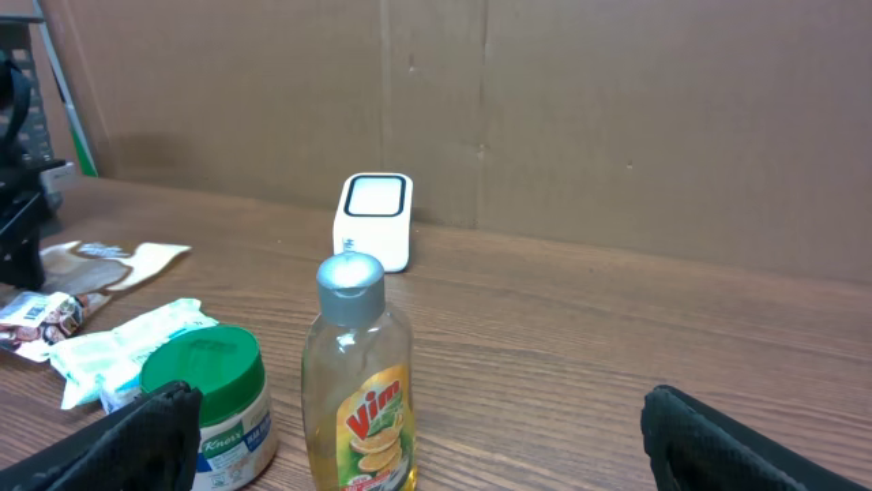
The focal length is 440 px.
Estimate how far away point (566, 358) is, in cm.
39.3
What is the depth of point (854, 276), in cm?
51.4
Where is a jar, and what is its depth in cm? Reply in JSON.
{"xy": [210, 359], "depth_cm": 26.2}
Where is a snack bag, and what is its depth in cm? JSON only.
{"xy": [96, 270], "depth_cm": 52.8}
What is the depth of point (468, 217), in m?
0.657
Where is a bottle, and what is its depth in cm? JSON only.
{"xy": [359, 409], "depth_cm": 21.2}
